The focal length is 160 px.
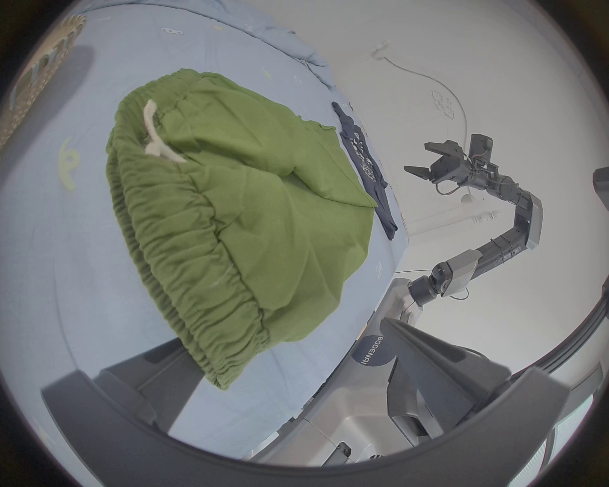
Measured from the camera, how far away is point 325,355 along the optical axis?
183 mm

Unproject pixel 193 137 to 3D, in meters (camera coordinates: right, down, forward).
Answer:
(-0.079, -0.075, 0.090)

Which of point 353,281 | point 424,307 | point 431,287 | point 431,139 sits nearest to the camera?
point 353,281

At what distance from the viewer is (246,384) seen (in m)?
0.11

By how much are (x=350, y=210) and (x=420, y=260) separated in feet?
2.02

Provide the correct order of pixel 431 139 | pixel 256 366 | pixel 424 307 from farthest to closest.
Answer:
pixel 431 139 > pixel 424 307 > pixel 256 366

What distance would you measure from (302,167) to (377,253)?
32.1 centimetres

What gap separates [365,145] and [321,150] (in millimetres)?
556

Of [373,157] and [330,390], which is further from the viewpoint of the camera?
[373,157]

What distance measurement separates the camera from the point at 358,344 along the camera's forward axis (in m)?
0.26

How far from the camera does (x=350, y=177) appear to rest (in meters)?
0.35

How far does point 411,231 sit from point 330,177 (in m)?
0.86

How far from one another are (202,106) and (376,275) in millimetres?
428

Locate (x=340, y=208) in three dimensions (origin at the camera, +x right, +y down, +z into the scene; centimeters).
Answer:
(6.6, -6.5, 29.9)

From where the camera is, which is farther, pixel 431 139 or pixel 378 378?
pixel 431 139

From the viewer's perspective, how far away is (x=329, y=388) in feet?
0.58

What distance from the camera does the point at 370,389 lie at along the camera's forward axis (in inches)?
6.33

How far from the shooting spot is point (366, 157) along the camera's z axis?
650 mm

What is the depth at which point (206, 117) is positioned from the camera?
0.10m

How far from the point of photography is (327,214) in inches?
10.06

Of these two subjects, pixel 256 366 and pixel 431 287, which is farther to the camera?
pixel 431 287

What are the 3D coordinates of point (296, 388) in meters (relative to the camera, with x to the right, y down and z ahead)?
(-0.010, 0.153, 0.138)

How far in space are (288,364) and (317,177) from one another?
23.3cm
